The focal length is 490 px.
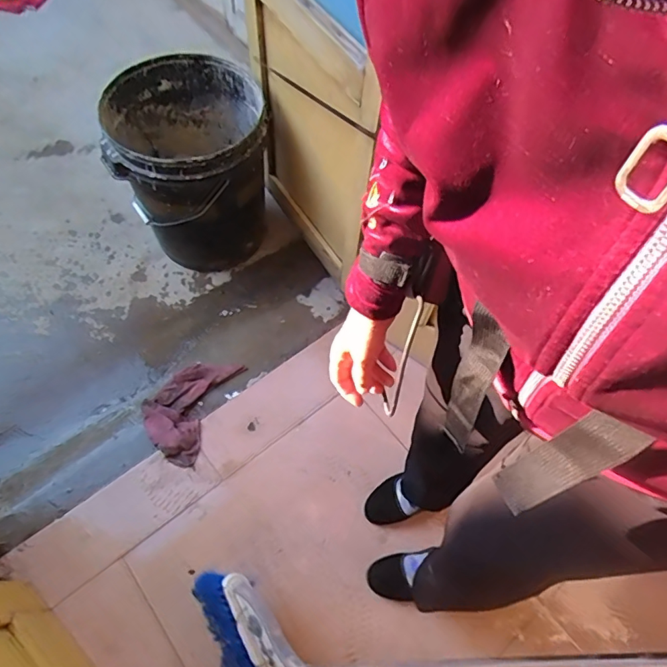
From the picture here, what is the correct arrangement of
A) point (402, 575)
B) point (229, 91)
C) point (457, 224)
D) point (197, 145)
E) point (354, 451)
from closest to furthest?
point (457, 224) → point (402, 575) → point (354, 451) → point (229, 91) → point (197, 145)

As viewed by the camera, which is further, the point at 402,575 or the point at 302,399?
the point at 302,399

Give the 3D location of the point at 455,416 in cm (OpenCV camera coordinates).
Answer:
(10.6, 7.2, 42.3)

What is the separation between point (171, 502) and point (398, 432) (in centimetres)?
52.8

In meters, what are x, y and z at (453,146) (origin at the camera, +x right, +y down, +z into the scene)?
(0.053, -0.083, 0.215)

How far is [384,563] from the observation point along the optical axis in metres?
0.979

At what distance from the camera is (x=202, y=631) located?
0.940 m

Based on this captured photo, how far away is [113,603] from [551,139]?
1.109 m

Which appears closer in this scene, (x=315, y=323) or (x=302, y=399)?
(x=302, y=399)

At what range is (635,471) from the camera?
11.25 inches

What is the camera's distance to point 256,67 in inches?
45.97

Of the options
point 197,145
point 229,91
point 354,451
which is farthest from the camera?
point 197,145

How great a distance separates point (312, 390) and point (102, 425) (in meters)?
0.517

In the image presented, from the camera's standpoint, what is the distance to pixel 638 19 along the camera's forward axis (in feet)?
0.464

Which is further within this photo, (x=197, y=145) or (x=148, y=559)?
(x=197, y=145)

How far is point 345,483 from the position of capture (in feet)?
3.597

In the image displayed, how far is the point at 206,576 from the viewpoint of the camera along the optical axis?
875 millimetres

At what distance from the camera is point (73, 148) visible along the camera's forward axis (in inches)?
68.95

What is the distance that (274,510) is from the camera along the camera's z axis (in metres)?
1.056

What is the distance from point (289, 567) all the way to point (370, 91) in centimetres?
92.3

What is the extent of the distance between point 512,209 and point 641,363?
0.267 feet

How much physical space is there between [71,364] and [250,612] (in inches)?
31.91

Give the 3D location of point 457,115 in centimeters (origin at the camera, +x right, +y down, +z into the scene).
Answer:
(5.4, -9.4, 21.0)
